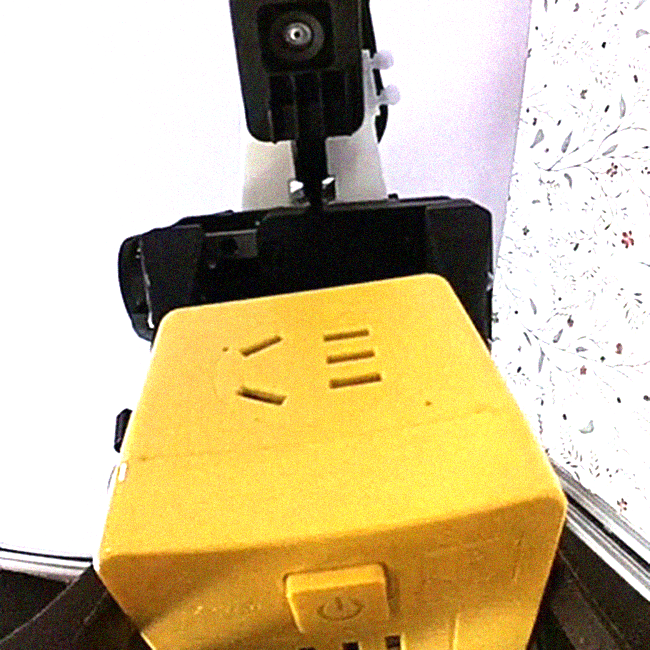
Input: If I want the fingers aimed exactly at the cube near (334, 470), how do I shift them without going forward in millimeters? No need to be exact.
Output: Correction is 2 millimetres left and 35 millimetres up.
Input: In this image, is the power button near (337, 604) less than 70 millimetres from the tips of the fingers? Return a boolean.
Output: true
